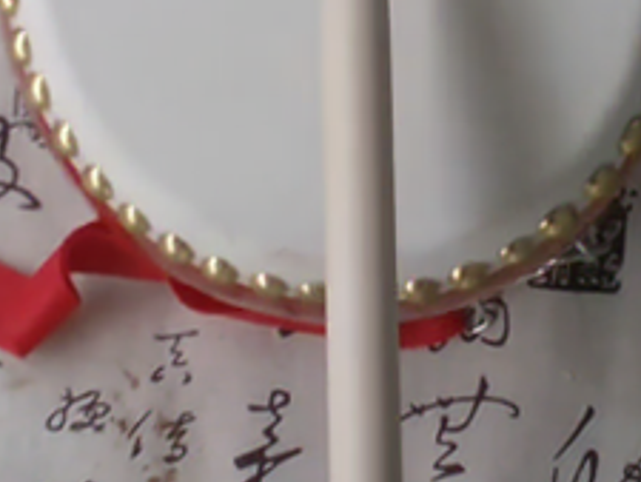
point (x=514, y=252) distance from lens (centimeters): 31
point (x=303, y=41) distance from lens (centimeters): 30
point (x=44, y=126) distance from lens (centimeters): 32
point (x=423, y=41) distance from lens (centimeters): 30
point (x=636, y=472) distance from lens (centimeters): 41
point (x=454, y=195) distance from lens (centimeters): 30
